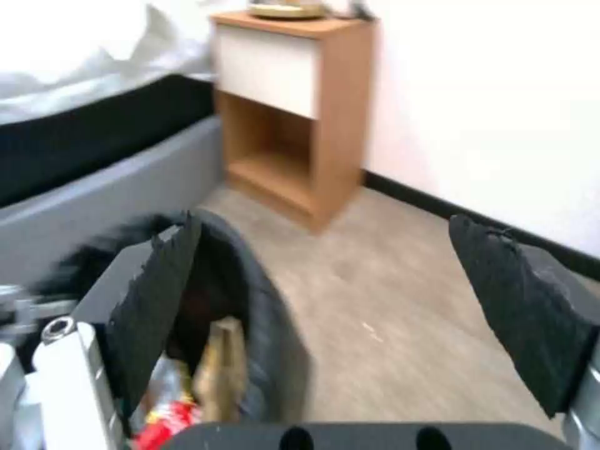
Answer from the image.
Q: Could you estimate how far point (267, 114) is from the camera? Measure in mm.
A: Its depth is about 1184 mm.
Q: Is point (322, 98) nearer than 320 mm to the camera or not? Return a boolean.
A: False
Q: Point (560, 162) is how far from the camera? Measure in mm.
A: Looks like 784 mm.
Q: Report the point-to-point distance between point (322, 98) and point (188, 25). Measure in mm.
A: Close to 460 mm.
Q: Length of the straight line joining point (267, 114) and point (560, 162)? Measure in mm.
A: ~920 mm
